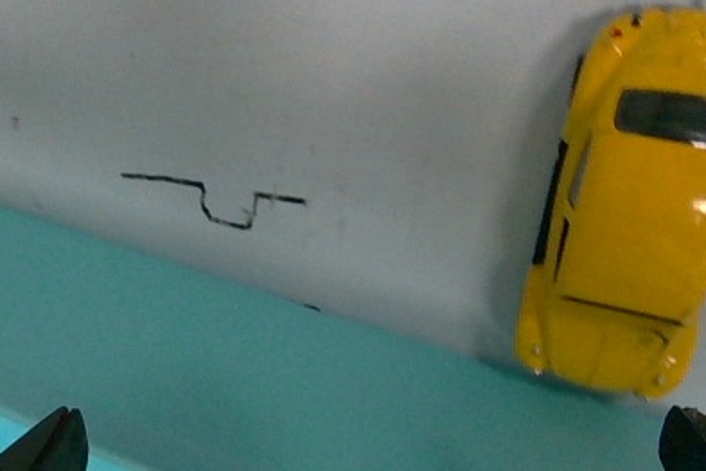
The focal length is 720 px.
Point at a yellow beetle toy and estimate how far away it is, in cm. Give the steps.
Pixel: (651, 195)
Edge pixels: (605, 390), (698, 8)
Size in the image = sqrt((698 - 605)**2 + (390 - 8)**2) = 393 px
True size ~ 10.0 cm
Distance from the camera = focal length * true size / size in the image = 720 * 10.0 / 393 = 18.3 cm
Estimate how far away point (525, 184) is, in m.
0.212
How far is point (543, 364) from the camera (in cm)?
20.5
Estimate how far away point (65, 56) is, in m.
0.253
